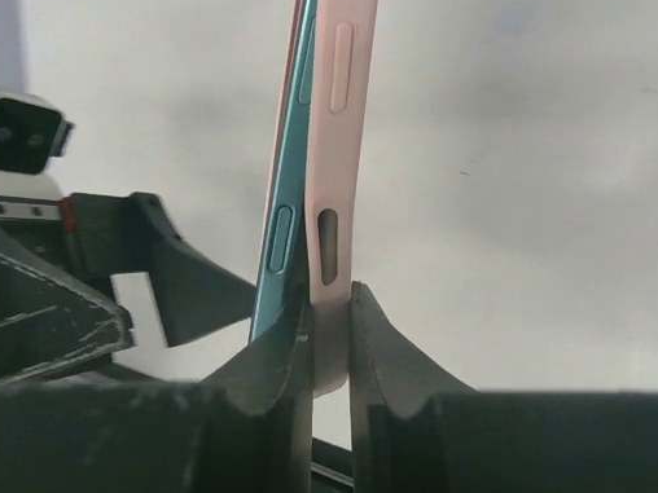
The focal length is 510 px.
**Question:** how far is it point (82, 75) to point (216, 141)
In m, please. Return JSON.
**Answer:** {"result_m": 0.232}

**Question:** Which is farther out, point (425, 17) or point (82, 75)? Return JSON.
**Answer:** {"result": "point (82, 75)"}

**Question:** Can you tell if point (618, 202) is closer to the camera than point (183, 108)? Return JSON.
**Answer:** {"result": true}

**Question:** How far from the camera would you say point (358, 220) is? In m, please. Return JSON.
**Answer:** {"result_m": 0.363}

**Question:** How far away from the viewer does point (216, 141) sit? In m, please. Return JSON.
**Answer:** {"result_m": 0.439}

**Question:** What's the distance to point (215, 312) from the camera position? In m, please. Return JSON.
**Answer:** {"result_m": 0.286}

